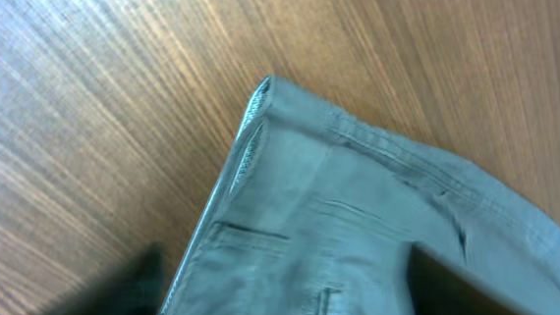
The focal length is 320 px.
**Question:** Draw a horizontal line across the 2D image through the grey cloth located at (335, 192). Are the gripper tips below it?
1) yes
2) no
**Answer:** 1

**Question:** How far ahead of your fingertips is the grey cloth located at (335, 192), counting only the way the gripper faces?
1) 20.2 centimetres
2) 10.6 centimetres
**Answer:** 2

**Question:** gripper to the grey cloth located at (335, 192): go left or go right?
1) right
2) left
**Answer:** 1

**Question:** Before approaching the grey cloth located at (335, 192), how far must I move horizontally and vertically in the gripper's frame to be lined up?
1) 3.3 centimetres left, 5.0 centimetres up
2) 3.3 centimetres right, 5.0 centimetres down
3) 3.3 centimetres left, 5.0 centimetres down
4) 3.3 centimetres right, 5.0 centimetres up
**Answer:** 2

